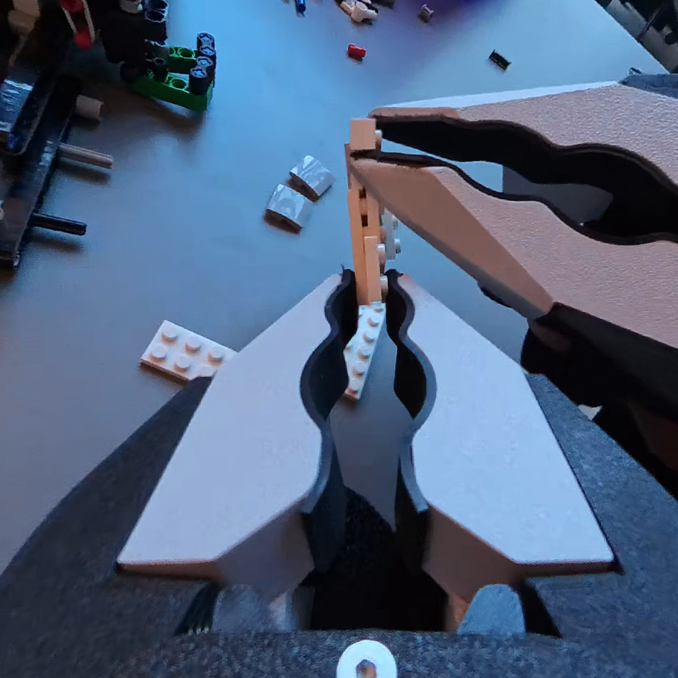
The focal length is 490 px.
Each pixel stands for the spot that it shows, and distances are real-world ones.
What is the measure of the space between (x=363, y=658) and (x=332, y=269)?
0.565 ft

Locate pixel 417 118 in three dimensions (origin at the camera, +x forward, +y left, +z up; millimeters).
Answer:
(124, -21, 57)

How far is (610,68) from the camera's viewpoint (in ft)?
1.423

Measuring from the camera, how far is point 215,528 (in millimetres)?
70

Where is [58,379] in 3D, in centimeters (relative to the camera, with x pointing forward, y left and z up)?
(15.5, 8.3, -1.2)

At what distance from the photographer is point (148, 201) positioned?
0.193m

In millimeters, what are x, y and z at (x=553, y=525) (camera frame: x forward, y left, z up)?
(67, -30, -26)

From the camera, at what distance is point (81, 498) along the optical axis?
75mm

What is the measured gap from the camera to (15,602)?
0.205 feet

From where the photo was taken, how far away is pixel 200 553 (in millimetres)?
66

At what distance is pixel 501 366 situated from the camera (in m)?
0.097

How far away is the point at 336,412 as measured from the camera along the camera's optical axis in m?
0.184

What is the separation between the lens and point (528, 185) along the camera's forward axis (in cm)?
14.4
